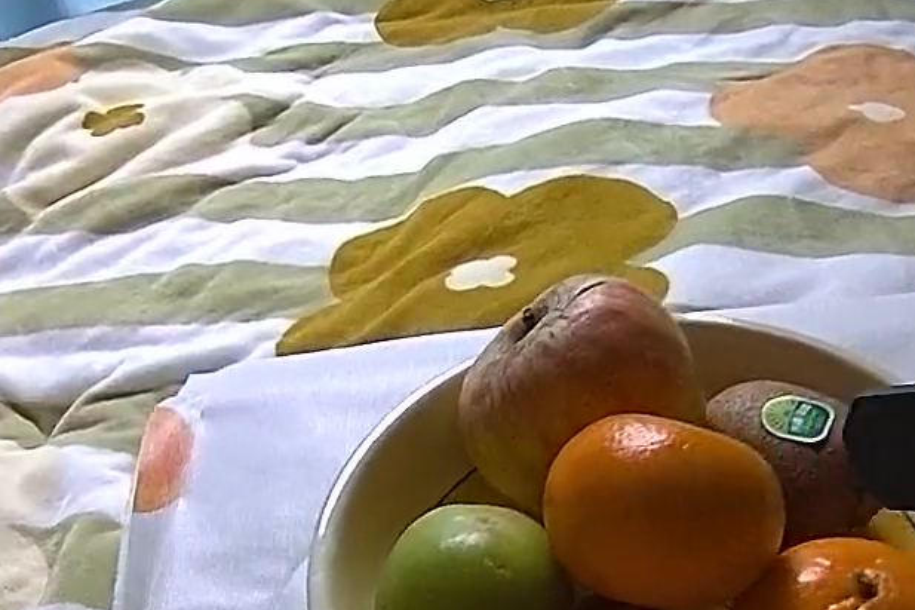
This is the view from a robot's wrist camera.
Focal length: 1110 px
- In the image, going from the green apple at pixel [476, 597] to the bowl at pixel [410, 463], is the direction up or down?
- Up
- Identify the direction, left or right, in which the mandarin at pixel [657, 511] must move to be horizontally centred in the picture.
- Left
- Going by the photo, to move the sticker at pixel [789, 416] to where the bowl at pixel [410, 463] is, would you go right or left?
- Left
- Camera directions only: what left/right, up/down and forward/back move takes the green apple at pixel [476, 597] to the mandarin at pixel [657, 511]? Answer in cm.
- 4.0 cm to the right, 2.2 cm up, 2.0 cm back
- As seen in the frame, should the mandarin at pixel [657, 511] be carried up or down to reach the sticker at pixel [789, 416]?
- Up
